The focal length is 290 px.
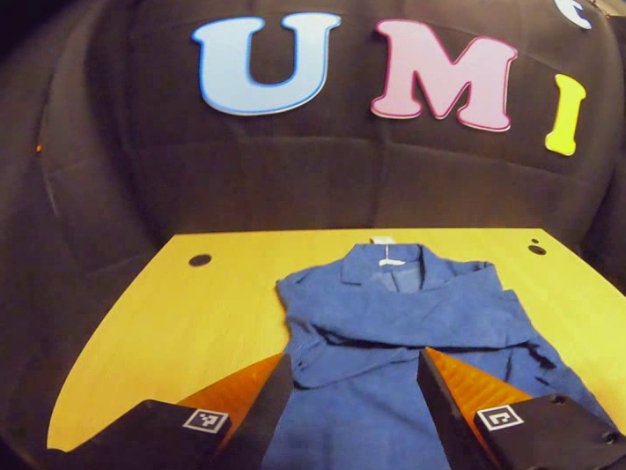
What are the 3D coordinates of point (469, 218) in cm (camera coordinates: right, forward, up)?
(44.4, 71.6, 6.2)

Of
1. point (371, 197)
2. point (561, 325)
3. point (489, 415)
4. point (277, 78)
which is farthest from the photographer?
point (371, 197)

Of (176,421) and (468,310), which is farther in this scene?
(468,310)

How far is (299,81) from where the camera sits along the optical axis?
1.849 feet

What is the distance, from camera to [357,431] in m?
0.219

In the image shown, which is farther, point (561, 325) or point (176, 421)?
point (561, 325)

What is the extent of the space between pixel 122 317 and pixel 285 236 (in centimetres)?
43.9

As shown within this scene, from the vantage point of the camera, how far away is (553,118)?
21.11 inches

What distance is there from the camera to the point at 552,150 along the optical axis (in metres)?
0.586

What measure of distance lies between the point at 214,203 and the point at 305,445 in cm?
65.2

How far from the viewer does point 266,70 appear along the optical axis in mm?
543

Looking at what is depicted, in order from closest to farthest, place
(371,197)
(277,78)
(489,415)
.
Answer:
1. (489,415)
2. (277,78)
3. (371,197)

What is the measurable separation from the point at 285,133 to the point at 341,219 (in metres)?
0.289

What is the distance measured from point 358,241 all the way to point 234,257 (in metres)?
0.294

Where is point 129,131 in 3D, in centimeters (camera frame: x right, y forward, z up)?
(-48.7, 58.0, 31.2)

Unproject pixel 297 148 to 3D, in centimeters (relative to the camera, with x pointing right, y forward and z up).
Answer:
(-4.2, 64.8, 23.5)

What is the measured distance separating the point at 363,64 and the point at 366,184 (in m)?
0.345

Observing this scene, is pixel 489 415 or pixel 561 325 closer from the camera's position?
pixel 489 415

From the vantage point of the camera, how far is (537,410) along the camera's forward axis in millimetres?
52

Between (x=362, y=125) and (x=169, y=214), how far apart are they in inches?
22.53

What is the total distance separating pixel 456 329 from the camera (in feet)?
1.037

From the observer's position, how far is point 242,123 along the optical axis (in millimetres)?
607

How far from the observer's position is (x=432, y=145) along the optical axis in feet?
2.051
